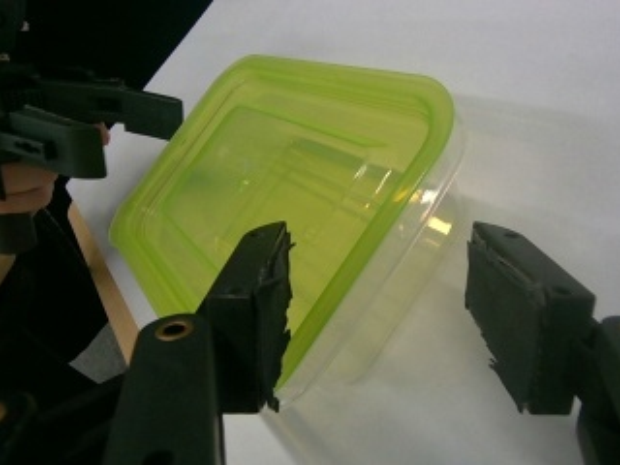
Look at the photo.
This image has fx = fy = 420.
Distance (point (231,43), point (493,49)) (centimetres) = 25.0
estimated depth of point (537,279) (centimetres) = 7.0
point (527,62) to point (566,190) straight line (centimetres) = 6.6
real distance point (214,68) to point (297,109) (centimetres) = 19.9
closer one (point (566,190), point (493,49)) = point (566,190)
